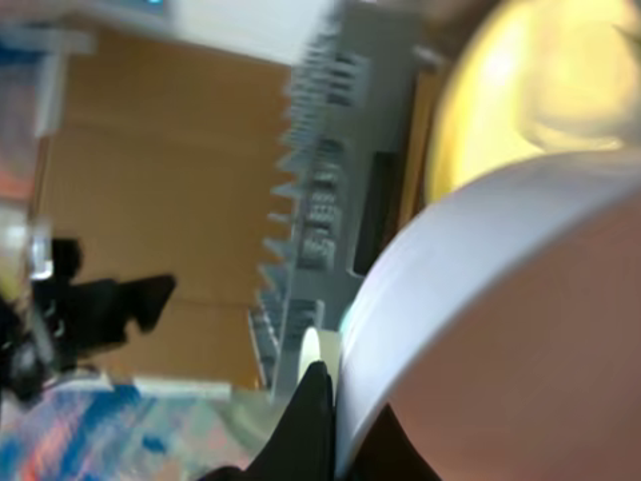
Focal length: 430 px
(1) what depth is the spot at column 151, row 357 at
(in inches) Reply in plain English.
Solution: In this image, the depth of the spot at column 151, row 357 is roughly 40.7 in.
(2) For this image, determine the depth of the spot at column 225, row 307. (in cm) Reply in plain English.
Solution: In camera coordinates, the spot at column 225, row 307 has a depth of 106.7 cm.
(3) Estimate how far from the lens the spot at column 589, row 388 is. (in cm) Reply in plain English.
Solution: From the viewpoint of this photo, the spot at column 589, row 388 is 11.9 cm away.
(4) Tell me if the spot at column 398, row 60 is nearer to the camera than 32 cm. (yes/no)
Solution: no
